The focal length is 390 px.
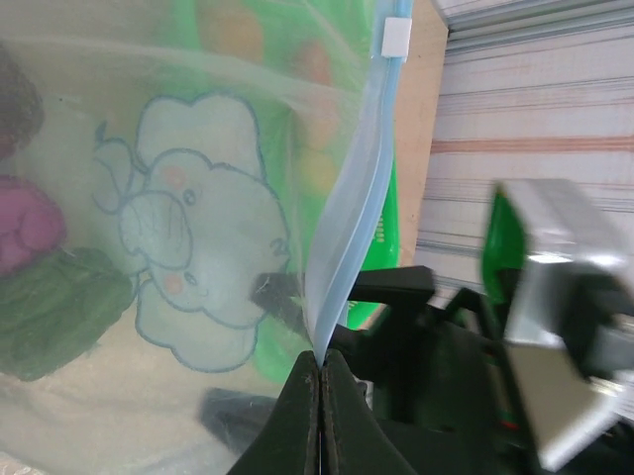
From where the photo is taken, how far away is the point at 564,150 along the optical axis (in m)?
0.719

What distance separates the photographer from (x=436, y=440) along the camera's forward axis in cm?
11.5

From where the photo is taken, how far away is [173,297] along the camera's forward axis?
0.272m

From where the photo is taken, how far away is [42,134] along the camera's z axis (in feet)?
0.769

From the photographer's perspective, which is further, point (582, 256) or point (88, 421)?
point (88, 421)

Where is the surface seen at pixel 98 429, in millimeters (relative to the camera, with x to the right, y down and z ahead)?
(-153, 139, 272)

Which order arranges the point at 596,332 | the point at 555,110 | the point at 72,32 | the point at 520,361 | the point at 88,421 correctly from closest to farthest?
1. the point at 596,332
2. the point at 520,361
3. the point at 72,32
4. the point at 88,421
5. the point at 555,110

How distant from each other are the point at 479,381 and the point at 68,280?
24.2cm

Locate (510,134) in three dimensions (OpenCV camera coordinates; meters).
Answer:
(0.401, -0.205, 0.779)

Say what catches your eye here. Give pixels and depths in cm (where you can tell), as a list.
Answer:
- elephant drawing [198, 237]: 27.3 cm
- pale blue zipper [362, 198]

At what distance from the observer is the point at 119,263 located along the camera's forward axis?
0.259 metres

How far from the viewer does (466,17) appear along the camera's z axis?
2.658 feet

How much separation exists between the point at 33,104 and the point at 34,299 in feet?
0.389

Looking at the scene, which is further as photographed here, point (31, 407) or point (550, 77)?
point (550, 77)

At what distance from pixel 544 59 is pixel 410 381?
825 millimetres

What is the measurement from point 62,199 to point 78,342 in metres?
0.095

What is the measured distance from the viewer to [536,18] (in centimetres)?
75.0

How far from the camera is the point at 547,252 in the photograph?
9.6cm
